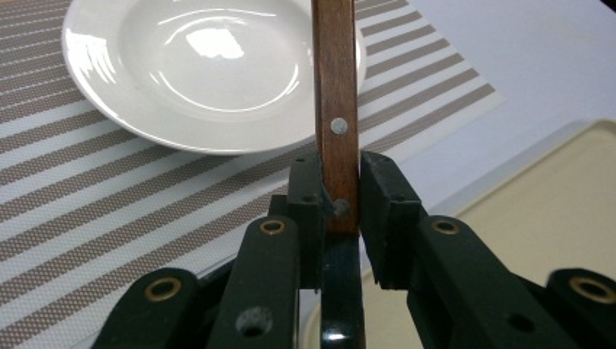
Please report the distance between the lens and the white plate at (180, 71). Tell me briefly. Approximately 241 mm.
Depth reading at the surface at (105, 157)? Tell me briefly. Around 207 mm.
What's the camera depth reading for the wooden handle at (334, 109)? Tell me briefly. 103 mm or so.
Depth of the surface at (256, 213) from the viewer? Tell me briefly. Somewhere near 209 mm.
